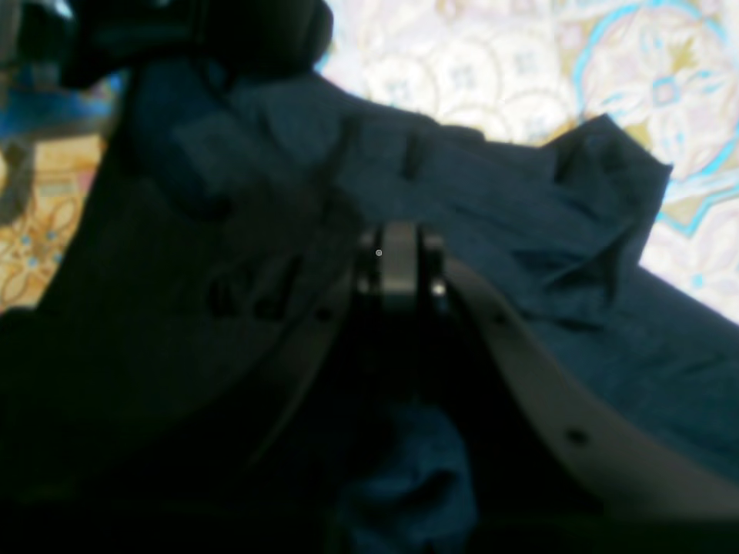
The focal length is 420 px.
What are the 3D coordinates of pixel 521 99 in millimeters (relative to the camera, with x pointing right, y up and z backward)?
(67, 78, -179)

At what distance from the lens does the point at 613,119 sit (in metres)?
0.181

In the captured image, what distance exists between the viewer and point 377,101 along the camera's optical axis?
17.7 cm

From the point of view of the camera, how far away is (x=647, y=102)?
18.1 centimetres

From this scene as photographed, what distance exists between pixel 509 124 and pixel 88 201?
0.552ft

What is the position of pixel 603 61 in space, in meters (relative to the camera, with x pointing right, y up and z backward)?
(0.106, 0.097, -0.181)

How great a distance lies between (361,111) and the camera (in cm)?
15.9

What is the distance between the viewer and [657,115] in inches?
7.15

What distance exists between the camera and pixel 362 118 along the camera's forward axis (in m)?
0.158

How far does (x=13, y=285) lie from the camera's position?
0.175 m

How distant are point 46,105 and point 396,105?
135 mm

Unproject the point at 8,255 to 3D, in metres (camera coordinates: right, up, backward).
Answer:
(-0.139, 0.008, -0.175)

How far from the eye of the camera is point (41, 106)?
0.172 m

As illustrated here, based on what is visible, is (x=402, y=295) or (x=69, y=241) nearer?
(x=402, y=295)

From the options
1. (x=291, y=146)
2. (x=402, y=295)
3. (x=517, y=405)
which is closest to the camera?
(x=517, y=405)

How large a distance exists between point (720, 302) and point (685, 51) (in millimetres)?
118

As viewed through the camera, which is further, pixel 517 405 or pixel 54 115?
pixel 54 115

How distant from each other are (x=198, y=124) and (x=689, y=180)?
0.687 ft

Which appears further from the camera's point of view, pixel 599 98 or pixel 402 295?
pixel 599 98

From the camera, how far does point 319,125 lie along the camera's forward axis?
158 mm

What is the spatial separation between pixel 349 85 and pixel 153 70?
0.233 ft

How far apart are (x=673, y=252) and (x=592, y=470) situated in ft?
0.579

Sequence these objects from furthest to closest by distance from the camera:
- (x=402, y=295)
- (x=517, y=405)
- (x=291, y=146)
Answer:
(x=291, y=146), (x=402, y=295), (x=517, y=405)
